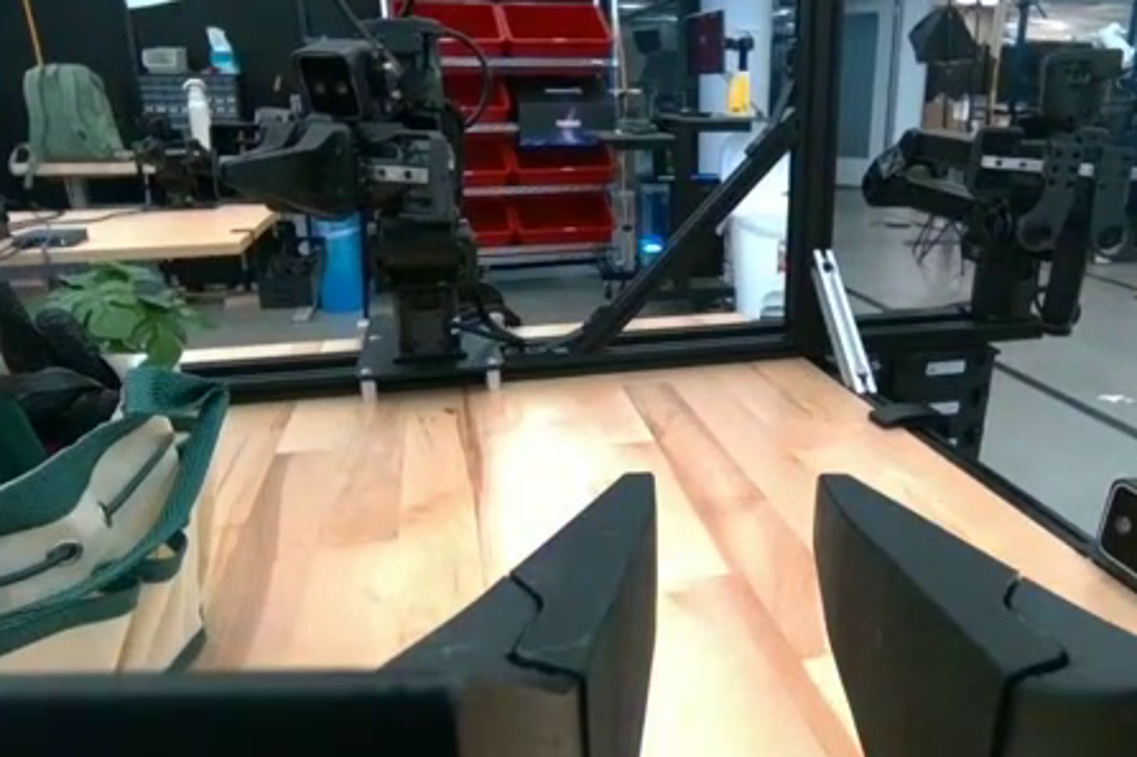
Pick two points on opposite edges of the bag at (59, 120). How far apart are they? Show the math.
Actual size ≈ 40.0 cm
Edges: (41, 65), (73, 159)
Size in pixels = sqrt((73 - 41)^2 + (159 - 65)^2) = 99 px
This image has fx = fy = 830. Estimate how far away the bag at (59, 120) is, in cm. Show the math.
Distance = focal length * actual size / size in pixels = 830 * 40.0 / 99 = 335.4 cm
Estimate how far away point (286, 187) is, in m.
0.51
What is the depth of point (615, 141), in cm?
399.3
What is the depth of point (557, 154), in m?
4.32
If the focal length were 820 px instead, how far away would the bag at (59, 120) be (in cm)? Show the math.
Distance = focal length * actual size / size in pixels = 820 * 40.0 / 99 = 331.3 cm
